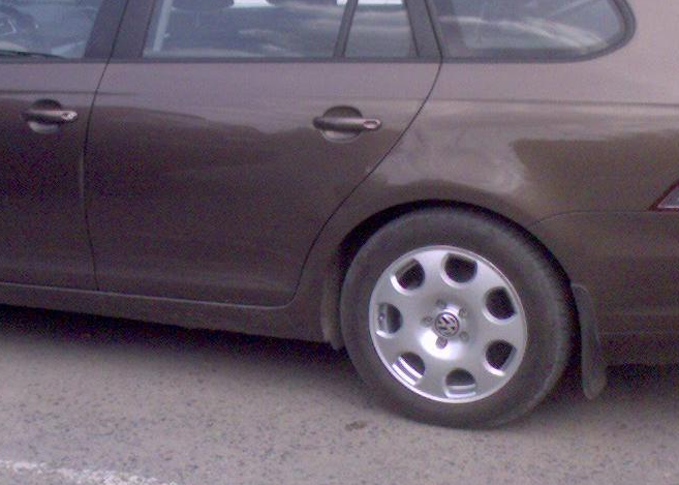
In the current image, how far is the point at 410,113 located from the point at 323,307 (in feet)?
2.42

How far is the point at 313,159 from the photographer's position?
5057 mm

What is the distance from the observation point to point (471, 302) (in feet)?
16.4

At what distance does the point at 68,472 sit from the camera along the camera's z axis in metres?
4.79

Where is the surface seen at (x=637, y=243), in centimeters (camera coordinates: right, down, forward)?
(89, 0, 478)

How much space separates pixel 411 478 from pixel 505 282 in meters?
0.68

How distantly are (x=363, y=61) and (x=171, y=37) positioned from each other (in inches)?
28.1

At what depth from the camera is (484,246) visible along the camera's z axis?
492 cm

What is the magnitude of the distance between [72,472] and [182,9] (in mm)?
1627

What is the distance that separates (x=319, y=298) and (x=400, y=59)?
32.8 inches

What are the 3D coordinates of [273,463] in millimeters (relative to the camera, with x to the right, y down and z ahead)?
(-207, 692, 4902)

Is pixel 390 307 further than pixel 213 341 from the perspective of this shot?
No

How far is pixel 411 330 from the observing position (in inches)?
200

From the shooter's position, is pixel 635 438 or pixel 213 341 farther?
pixel 213 341

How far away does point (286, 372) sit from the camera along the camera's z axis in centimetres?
579

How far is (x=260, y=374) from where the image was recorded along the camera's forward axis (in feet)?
18.9

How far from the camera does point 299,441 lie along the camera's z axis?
5099mm

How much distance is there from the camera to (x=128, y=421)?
524 cm

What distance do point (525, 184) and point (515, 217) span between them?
109 mm

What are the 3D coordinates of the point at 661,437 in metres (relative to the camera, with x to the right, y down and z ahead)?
(1.05, 0.64, 5.19)
